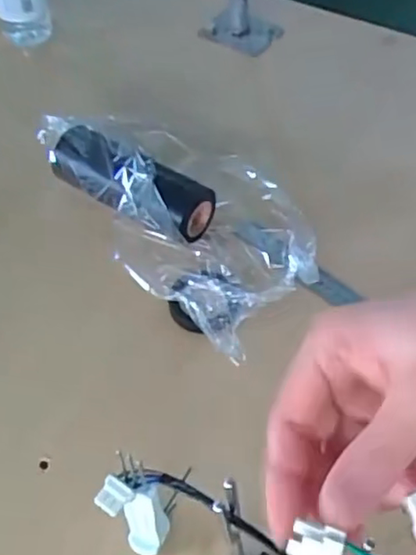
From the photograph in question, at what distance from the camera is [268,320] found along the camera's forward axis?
21.53 inches

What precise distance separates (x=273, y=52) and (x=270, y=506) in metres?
0.730

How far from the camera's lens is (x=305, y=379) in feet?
0.828

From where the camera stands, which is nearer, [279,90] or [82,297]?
[82,297]

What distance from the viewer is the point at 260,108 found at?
88.4 cm

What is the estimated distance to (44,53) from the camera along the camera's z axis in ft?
2.633

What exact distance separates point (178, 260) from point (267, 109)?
0.400 metres

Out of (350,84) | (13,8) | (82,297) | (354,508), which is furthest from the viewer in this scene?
(350,84)

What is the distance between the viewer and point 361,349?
0.245 metres

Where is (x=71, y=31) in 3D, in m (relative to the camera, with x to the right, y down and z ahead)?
(-0.185, -0.334, 0.854)

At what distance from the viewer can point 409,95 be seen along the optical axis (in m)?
0.848

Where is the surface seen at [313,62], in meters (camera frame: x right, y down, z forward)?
(0.147, -0.301, 0.861)

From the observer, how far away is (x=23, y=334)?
21.95 inches

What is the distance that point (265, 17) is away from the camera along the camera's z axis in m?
0.845

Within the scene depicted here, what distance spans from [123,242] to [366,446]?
0.392 metres

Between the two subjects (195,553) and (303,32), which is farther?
(303,32)

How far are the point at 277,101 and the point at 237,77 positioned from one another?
66 millimetres

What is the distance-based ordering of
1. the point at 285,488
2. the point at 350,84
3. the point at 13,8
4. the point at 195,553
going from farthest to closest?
the point at 350,84 > the point at 13,8 > the point at 195,553 > the point at 285,488

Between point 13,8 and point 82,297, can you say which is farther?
point 13,8

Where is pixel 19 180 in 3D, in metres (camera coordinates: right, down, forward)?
(-0.196, -0.102, 0.665)

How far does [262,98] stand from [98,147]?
34.5 cm

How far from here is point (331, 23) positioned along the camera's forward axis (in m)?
0.865
